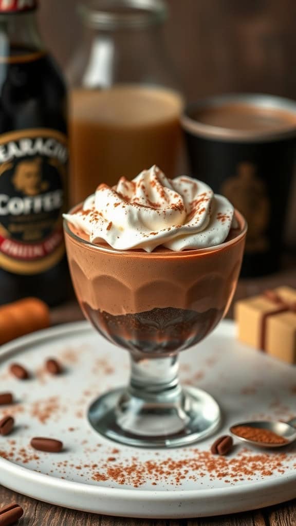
Let me know the depth of the footed glass dessert cup @ 154,330. Give it in inches. 21.6 inches.
Next: overall length of the whipped cream swirl @ 155,214. Give it in inches. 3.0 inches.
Estimate the distance that separates the footed glass dessert cup @ 154,330 and the whipped cream swirl @ 155,214. Give it in inches. 2.1 inches.
i need the depth for the whipped cream swirl @ 155,214
Give it in inches. 21.0 inches.
What's the distance to the dark coffee layer in glass @ 154,328 from the camera position in inches? 21.6 inches.
The glass base @ 155,418 is how far from the camera in inches? 23.3 inches.
Roughly how long would you say the roasted coffee bean on plate @ 46,444 is in inches? 0.6 inches.
